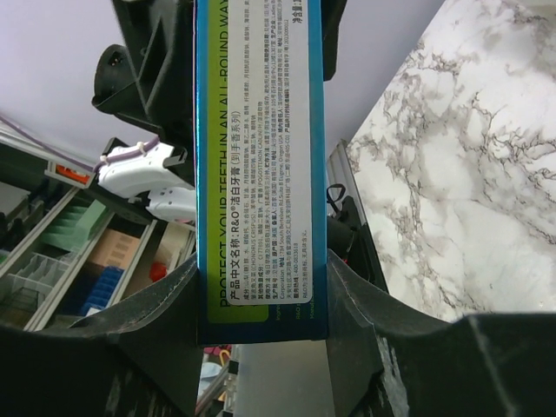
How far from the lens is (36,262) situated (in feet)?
7.249

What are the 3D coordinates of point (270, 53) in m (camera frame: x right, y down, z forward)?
(-0.004, -0.057, 0.124)

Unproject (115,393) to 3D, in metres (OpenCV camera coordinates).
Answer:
(-0.030, 0.033, 0.061)

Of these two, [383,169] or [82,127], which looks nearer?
[383,169]

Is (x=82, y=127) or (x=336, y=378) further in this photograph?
(x=82, y=127)

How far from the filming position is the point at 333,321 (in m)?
0.102

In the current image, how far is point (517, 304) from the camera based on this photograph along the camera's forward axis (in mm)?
261

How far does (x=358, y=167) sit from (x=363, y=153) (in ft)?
0.088

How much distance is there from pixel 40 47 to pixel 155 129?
484 millimetres

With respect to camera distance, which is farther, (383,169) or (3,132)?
(3,132)

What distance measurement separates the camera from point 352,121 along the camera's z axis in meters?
0.714

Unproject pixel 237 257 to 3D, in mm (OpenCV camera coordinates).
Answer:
(-15, 16, 116)

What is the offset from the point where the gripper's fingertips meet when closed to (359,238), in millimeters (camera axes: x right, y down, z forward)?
(123, 22, 358)

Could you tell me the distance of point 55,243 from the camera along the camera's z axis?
91.09 inches

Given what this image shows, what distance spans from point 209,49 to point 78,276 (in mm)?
2504

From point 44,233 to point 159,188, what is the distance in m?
2.283

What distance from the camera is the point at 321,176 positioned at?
0.123 meters

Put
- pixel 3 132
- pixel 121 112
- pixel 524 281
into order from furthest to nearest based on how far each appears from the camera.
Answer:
1. pixel 3 132
2. pixel 121 112
3. pixel 524 281

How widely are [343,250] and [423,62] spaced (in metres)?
0.325

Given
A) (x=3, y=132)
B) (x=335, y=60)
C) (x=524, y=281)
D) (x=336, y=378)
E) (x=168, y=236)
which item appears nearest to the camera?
(x=336, y=378)

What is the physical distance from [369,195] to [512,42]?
262 mm

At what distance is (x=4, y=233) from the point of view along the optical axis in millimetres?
2251

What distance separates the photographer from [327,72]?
0.210m

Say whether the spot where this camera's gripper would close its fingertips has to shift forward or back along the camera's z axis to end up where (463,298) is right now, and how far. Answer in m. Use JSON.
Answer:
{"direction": "forward", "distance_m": 0.159}

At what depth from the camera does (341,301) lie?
0.291ft

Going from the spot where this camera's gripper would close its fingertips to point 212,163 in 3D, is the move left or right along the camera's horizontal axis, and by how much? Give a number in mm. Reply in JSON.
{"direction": "left", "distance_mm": 18}

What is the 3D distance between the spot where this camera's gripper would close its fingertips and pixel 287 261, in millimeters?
32
